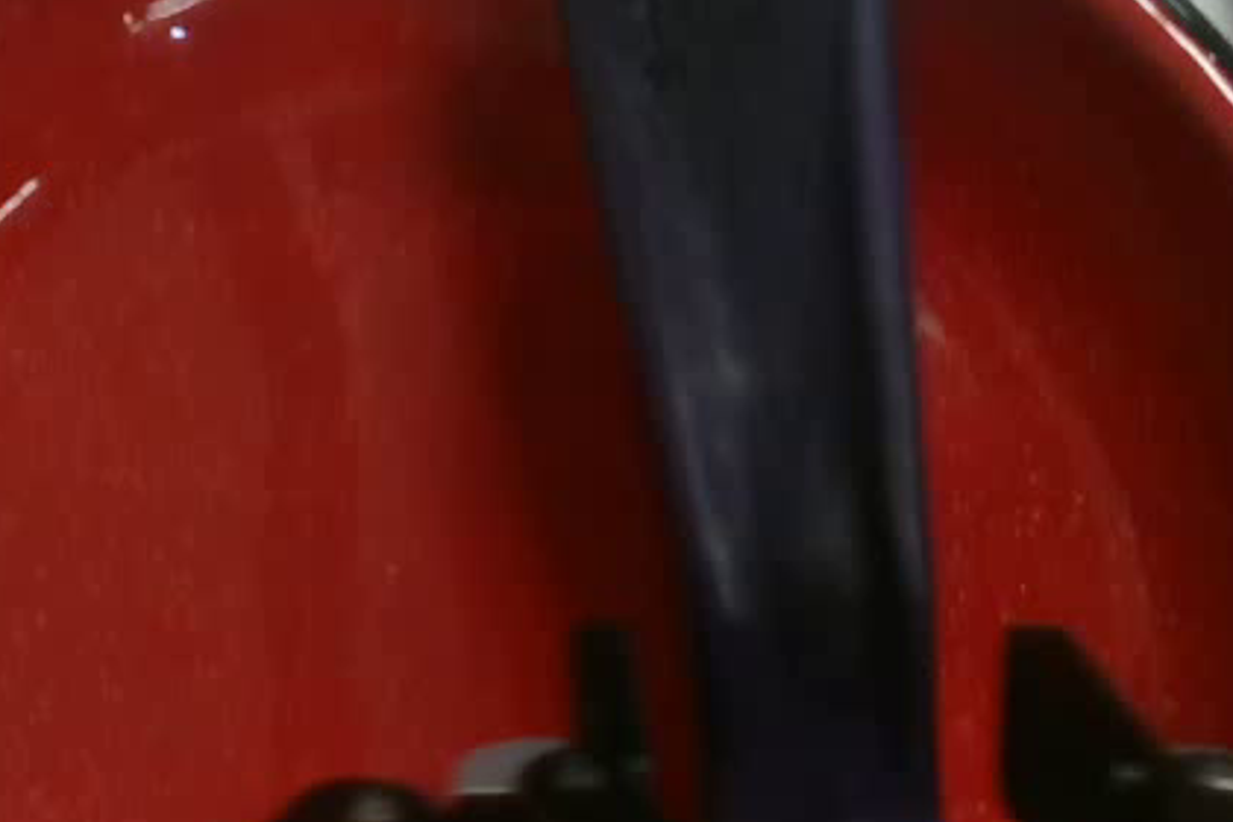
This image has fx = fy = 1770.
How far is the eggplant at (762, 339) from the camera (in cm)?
20.3
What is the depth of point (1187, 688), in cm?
23.0
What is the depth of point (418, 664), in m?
0.249
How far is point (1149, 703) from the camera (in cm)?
23.2
